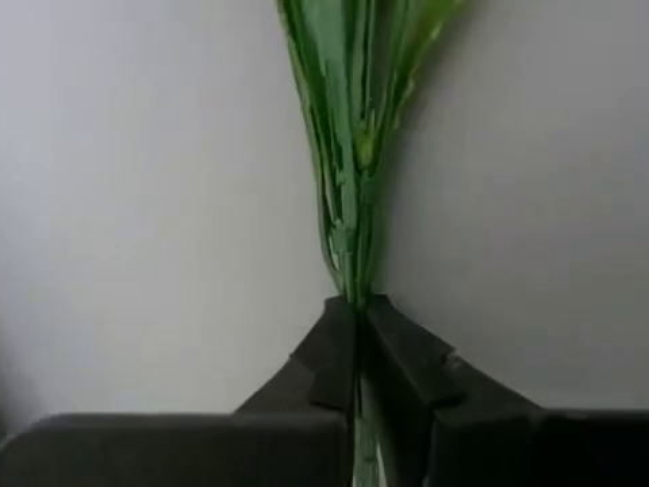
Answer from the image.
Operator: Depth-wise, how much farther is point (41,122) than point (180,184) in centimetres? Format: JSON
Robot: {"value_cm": 2.5}
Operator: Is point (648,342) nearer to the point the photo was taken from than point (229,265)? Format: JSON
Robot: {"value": true}
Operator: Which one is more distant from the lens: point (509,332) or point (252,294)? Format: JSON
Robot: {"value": "point (252,294)"}
